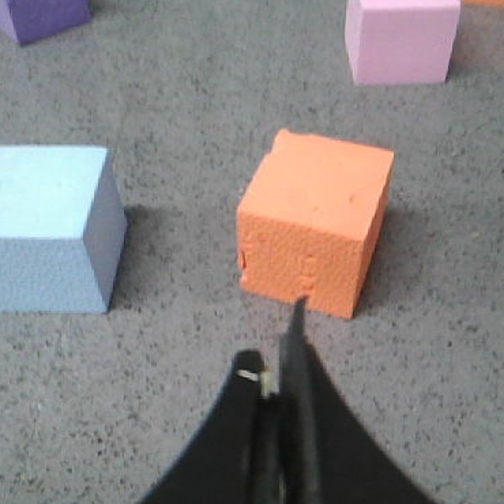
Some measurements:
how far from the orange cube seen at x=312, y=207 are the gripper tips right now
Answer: I'd put it at 0.187 m.
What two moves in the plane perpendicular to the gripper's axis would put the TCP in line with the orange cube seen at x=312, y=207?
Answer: Move the gripper 0.017 m to the right and 0.031 m down.
